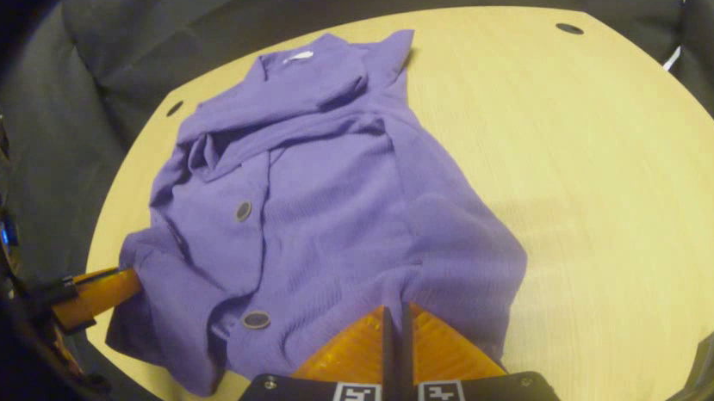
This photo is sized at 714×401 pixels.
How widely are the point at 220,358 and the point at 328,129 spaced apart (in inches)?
10.14

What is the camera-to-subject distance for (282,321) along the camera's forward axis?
0.576ft

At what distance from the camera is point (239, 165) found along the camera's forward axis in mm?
279

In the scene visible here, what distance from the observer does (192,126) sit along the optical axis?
0.281m

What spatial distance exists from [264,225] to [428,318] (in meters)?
0.160

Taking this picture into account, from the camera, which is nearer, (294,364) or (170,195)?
(294,364)

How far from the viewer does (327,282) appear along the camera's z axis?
0.186m

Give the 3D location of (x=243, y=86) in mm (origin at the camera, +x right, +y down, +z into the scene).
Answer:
(-194, -208, 391)

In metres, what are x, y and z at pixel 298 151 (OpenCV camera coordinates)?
(-0.059, -0.054, 0.265)

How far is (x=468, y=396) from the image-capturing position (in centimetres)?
5.8

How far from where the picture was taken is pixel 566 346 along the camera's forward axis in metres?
0.118

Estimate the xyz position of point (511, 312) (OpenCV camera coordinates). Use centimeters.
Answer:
(9.8, 8.6, 14.6)

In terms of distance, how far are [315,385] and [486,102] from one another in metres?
0.293

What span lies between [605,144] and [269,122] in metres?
0.349

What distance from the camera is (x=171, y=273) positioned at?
0.210 m

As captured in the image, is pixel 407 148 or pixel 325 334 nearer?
pixel 325 334

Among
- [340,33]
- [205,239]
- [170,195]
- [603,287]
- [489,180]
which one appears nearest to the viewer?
[603,287]

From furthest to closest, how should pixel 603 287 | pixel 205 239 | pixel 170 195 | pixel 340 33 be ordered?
pixel 340 33 → pixel 170 195 → pixel 205 239 → pixel 603 287

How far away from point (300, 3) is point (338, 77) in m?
0.344

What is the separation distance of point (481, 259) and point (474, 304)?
3.3 centimetres

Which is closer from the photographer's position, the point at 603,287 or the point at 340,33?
the point at 603,287

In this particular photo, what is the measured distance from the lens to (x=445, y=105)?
25.8cm

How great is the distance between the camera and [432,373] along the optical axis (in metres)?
0.080
